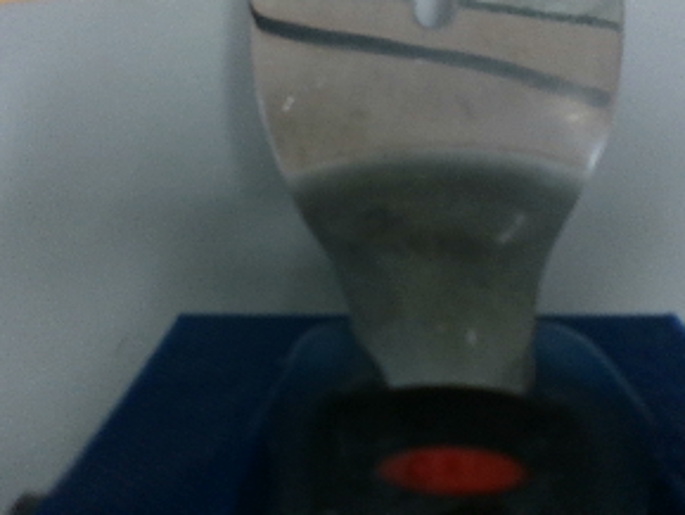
Determine whether the spot at (304, 224) is positioned at a distance of less than 20 centimeters from the camera.
(A) No (B) Yes
Answer:
B
From the camera, how far is the spot at (683, 316)?
(A) 5.2 centimeters (B) 10.0 centimeters (C) 2.8 centimeters (D) 19.0 centimeters
Answer:
B
Need depth of the spot at (13, 428) from the camera.
(A) 21.9 centimeters (B) 10.0 centimeters (C) 4.5 centimeters (D) 48.1 centimeters
Answer:
B
Please report the distance between the lens and the spot at (655, 195).
(A) 6.3 centimeters (B) 10.5 centimeters
Answer:
B
How far into the scene is the spot at (238, 138), counting from the camera?
(A) 16.5 centimeters (B) 24.7 centimeters (C) 11.0 centimeters
Answer:
C
